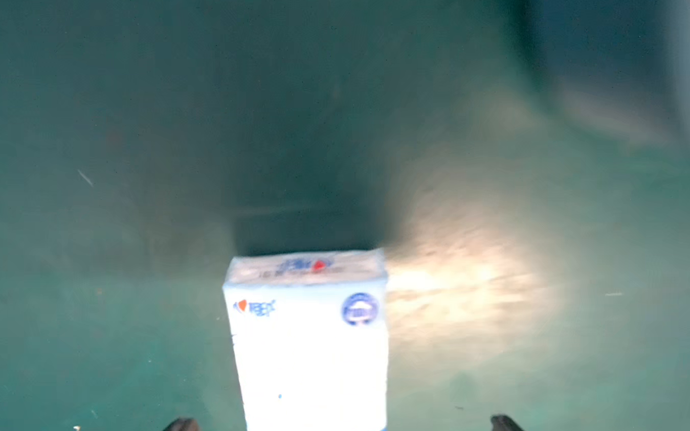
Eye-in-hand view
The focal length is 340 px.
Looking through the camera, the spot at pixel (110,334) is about 14 centimetres away.
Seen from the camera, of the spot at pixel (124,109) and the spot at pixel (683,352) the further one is the spot at pixel (683,352).
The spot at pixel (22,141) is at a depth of 11 centimetres.
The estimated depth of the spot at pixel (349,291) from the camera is 11 centimetres.
